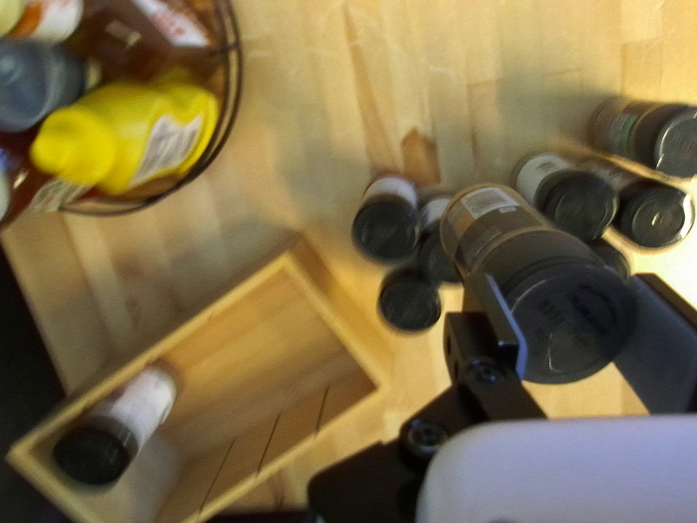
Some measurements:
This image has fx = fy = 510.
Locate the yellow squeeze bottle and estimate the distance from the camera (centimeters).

x=125, y=136, 29 centimeters

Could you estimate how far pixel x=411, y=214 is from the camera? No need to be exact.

It's 32 centimeters away.

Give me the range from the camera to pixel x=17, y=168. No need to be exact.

Approximately 30 centimeters.

